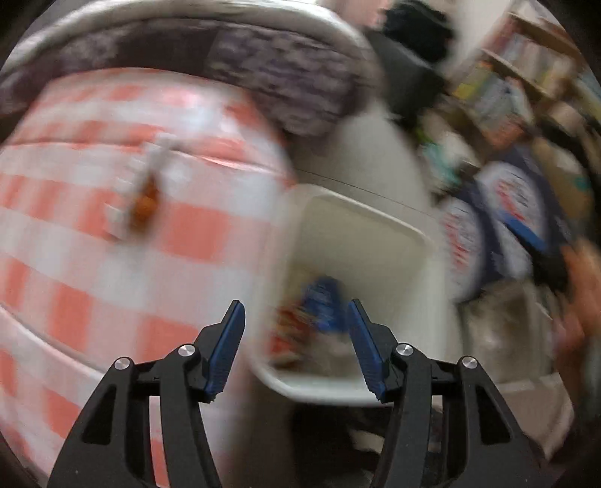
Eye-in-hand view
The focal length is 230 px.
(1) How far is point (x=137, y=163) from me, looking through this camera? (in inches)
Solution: Close to 7.6 in.
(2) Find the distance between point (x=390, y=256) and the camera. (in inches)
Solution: That's 12.6 in.
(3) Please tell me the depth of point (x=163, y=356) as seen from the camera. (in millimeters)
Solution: The camera is 148 mm from point (x=163, y=356).
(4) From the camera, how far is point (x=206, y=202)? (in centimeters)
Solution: Maybe 21.4 cm.
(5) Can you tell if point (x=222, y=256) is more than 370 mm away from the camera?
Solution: No
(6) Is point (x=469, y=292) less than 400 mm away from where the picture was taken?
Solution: No
